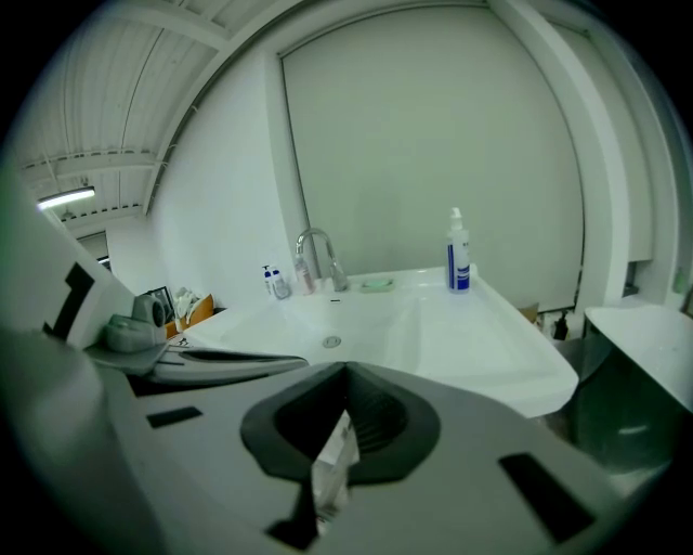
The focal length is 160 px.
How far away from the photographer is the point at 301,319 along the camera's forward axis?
2.172 ft

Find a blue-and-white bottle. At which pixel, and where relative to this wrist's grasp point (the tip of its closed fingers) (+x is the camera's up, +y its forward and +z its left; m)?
[458,255], offset (0.121, 0.290, -0.307)

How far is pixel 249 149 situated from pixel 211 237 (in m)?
0.706

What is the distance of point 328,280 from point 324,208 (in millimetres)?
406

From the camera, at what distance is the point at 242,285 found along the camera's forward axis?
0.992 metres

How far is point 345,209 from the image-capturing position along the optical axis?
802mm

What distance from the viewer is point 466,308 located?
340 millimetres

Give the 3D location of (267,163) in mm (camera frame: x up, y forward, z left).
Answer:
(587, 671, 405)

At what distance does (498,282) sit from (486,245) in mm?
201

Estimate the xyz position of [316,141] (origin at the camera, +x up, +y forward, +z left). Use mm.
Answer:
(757, 729, 174)

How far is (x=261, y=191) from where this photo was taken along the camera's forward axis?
2.390 feet

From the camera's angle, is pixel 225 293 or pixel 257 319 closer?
pixel 257 319

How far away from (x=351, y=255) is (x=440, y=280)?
0.475 meters

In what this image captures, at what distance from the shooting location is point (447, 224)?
26.28 inches

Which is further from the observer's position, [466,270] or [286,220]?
[286,220]

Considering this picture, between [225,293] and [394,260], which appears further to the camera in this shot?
[225,293]

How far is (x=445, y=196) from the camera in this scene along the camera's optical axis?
63.3 centimetres

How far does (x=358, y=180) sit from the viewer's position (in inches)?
28.91
